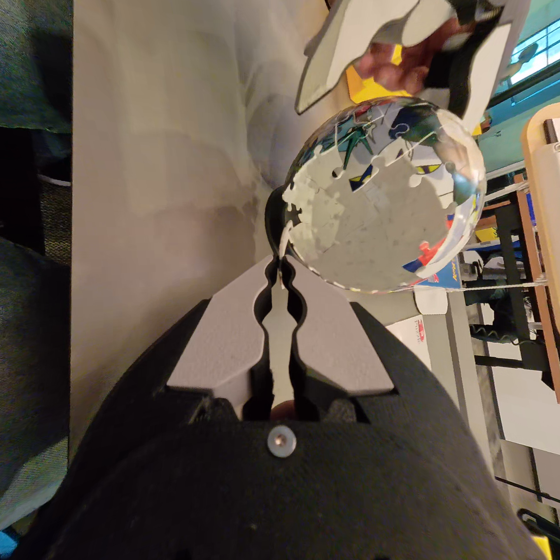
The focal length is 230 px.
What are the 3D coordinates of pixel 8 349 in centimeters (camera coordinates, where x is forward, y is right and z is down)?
(13.4, -15.5, 4.0)

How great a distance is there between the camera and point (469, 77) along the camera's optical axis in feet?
0.52

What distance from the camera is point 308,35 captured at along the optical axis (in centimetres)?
28.0

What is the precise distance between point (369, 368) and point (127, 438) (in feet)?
0.21

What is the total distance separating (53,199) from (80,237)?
75.6 centimetres

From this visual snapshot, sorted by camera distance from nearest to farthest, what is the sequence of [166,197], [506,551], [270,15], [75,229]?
1. [506,551]
2. [75,229]
3. [166,197]
4. [270,15]

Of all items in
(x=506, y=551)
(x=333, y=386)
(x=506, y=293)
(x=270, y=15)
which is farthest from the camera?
(x=506, y=293)

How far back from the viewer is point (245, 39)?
0.689 feet

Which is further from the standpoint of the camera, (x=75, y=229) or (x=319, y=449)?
(x=75, y=229)

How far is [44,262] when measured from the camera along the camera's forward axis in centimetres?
16.9

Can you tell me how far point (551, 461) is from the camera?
329.6cm

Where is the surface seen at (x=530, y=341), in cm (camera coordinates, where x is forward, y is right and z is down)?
(128.5, 136.8, 33.6)

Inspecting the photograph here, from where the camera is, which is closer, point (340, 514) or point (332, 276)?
point (340, 514)

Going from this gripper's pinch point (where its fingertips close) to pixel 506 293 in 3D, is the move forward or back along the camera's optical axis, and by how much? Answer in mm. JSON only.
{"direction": "forward", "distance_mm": 1726}

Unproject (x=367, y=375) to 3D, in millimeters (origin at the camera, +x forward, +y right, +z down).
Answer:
(67, 25, 27)

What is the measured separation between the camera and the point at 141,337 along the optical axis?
0.13 meters

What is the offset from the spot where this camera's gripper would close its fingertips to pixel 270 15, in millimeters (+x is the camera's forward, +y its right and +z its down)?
(85, -10, -253)

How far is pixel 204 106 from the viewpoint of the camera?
173 millimetres

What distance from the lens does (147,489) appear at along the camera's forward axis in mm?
43

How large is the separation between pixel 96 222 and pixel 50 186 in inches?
30.17

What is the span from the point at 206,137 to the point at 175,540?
0.20 m

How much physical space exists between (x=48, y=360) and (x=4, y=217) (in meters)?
0.19

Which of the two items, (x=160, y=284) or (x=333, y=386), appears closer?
(x=333, y=386)

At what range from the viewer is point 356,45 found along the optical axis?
0.13 meters

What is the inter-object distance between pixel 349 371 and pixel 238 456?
0.04 meters

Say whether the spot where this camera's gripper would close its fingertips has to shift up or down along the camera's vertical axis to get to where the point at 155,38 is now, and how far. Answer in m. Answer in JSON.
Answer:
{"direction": "up", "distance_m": 0.145}

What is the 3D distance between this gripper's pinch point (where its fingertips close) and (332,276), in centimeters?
3.6
